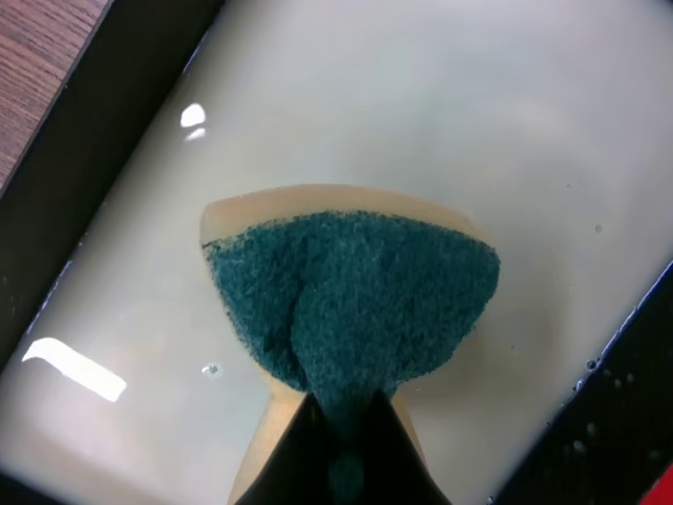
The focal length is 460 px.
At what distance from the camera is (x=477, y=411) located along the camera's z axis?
16.3cm

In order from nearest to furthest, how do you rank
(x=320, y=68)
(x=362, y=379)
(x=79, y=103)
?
(x=362, y=379)
(x=79, y=103)
(x=320, y=68)

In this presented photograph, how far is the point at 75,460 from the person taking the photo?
160 millimetres

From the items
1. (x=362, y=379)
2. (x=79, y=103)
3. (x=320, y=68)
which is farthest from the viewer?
(x=320, y=68)

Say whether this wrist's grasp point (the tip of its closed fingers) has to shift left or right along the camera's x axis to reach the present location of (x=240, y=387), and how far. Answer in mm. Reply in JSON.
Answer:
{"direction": "left", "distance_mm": 35}

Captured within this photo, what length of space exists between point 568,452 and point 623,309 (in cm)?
5.4

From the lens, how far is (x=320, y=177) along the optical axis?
0.488 ft

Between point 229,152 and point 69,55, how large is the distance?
0.058 metres

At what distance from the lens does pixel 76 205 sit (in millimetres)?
135

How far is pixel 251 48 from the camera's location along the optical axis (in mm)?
142

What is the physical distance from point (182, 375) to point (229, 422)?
0.077 ft

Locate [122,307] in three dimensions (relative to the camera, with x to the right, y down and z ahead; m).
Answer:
(-0.071, 0.018, 0.153)

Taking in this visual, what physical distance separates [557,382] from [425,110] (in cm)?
10.7

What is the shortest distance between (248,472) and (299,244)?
110mm

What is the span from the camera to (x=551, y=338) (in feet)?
0.523

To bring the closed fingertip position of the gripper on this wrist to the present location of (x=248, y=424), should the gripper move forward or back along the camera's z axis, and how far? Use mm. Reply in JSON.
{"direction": "forward", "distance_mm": 66}

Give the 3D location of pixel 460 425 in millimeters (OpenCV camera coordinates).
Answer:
(45, 63, 164)

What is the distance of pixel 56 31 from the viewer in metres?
0.143

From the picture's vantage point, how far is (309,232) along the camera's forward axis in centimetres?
9.1

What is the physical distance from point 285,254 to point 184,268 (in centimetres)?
7.4

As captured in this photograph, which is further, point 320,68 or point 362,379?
point 320,68

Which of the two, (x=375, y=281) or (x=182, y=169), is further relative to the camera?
(x=182, y=169)

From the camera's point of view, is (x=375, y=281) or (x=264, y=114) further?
(x=264, y=114)

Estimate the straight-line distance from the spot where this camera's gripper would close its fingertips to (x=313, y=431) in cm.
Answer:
2.2

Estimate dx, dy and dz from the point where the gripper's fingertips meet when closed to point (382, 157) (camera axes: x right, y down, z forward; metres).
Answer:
(0.013, -0.065, 0.053)

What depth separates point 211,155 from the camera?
0.481 ft

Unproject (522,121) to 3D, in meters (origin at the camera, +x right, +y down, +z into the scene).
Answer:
(0.061, -0.043, 0.148)
